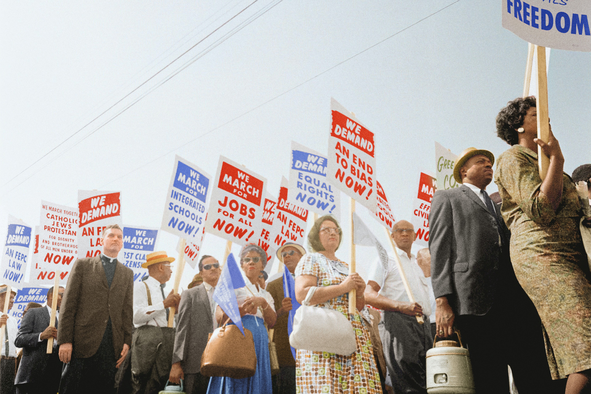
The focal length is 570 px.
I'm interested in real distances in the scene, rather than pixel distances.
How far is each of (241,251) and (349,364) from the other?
9.32 feet

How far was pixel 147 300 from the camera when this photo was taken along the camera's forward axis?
7379 millimetres

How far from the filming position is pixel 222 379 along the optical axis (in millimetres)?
5504

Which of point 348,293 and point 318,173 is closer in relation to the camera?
point 348,293

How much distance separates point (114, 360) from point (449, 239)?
4.04m

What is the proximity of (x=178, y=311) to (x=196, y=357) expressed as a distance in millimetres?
619

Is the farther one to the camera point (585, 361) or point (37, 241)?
point (37, 241)

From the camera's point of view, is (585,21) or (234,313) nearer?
(585,21)

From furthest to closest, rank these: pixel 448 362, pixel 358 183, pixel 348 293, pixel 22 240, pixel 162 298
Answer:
pixel 22 240
pixel 162 298
pixel 358 183
pixel 348 293
pixel 448 362

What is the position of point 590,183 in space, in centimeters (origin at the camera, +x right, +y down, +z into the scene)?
(249, -11, 483)

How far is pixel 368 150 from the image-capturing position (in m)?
6.18

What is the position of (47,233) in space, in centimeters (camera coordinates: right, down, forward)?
(-447, 66, 1031)

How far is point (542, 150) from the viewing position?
10.0 ft

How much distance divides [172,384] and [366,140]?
11.5ft

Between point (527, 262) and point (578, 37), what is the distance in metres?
1.48

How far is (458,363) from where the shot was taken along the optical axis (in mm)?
3260

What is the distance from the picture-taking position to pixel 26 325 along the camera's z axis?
8.84m

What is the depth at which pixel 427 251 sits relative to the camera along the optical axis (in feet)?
24.1

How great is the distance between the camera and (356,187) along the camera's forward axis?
584 cm

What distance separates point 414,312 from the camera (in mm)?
5562

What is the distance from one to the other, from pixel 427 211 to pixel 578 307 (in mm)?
5329

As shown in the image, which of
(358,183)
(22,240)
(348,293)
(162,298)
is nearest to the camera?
(348,293)

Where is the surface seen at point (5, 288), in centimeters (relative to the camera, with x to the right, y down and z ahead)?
(-670, 212, 1323)
